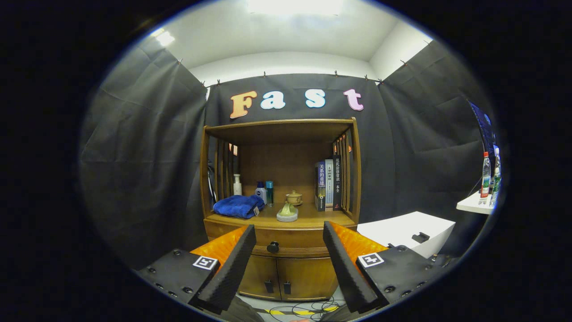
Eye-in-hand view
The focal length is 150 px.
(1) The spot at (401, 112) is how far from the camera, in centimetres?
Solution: 105.4 centimetres
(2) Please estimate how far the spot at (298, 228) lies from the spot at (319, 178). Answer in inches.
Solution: 11.0 inches
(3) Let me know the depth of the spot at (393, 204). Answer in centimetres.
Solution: 107.5 centimetres
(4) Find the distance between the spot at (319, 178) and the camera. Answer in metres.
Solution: 0.647 metres
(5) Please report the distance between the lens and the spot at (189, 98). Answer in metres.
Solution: 1.079 metres
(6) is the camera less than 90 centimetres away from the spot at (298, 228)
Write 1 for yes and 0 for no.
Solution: 1
